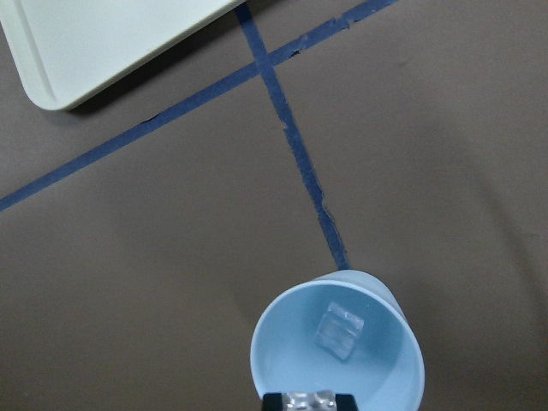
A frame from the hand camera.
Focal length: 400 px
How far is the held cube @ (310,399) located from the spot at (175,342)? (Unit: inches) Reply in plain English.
Close to 7.1 in.
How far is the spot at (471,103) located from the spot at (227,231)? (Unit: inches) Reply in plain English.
Close to 6.9 in.
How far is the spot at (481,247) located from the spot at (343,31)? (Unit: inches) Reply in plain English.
Close to 6.2 in.
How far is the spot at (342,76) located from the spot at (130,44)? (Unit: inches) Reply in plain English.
Close to 6.3 in.
